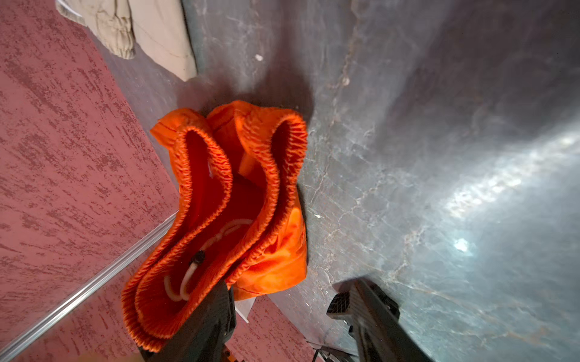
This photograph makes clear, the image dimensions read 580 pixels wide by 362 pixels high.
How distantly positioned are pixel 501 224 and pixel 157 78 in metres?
0.365

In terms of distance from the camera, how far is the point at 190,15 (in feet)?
0.527

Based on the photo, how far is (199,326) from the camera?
6.5 centimetres

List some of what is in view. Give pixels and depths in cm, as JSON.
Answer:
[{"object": "orange shorts", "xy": [219, 188], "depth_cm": 16.5}]

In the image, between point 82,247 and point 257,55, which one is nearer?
point 257,55

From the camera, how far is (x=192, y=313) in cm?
7.0

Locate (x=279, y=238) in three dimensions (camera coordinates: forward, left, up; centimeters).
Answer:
(19.0, 0.7, -5.4)

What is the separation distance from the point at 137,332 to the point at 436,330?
0.794 ft

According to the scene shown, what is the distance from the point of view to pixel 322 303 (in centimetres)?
36.6

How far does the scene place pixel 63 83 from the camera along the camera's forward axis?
0.409m

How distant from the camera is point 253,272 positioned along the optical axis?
0.661 ft

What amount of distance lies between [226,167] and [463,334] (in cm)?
22.1

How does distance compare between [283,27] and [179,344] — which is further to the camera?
[283,27]

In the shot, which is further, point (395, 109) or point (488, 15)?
point (395, 109)

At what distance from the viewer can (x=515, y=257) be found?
10.1cm

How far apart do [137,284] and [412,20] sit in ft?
0.678

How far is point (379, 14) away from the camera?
0.271 feet

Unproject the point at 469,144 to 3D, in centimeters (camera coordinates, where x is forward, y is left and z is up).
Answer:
(8.7, -7.8, 1.3)
